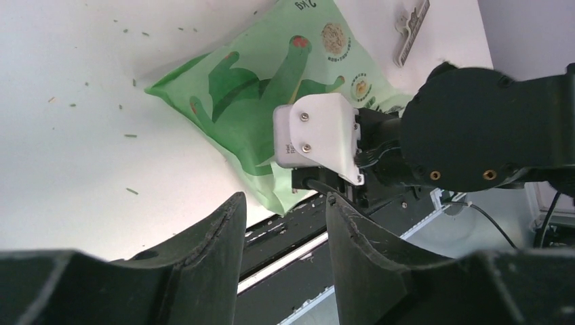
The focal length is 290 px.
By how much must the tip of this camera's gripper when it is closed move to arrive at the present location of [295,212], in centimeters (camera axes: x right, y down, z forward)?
(1.0, 4.4, 22.3)

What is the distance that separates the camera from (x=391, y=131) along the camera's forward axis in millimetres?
220

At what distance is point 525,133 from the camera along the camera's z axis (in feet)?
0.39

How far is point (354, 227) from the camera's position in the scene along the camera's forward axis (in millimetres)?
95

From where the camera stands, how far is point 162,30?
30.6 cm

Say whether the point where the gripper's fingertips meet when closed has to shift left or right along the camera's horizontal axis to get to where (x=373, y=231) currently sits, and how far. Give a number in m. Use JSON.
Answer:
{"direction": "right", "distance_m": 0.029}

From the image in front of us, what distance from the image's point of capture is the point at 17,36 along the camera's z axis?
0.25m

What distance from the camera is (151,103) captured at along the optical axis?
0.976 ft

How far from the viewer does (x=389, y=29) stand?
1.537 ft

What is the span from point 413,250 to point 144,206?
27.9 centimetres

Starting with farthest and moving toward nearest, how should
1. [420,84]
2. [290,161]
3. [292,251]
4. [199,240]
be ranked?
[420,84] → [292,251] → [290,161] → [199,240]

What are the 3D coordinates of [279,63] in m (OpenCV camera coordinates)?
(-0.010, -0.111, 0.323)

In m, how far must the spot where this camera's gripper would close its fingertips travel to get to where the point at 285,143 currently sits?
0.05

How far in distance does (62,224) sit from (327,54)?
0.32m

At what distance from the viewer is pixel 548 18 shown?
56.2 centimetres

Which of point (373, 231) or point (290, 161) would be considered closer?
point (373, 231)

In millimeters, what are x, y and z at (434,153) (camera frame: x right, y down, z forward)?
(71, -5, 142)

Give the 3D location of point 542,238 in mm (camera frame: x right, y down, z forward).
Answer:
(558, 165, 635)

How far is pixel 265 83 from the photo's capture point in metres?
0.32

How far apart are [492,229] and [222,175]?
1.827 ft

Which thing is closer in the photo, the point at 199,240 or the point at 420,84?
the point at 199,240

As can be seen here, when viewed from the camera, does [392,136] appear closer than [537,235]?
Yes

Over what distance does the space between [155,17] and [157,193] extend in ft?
0.61

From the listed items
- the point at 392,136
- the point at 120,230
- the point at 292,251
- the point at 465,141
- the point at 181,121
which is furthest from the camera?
the point at 292,251

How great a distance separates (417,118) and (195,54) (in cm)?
26.2

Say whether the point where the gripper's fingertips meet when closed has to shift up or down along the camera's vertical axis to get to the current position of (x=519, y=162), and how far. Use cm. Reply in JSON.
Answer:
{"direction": "up", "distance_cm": 1.8}

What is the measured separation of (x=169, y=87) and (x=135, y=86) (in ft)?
0.12
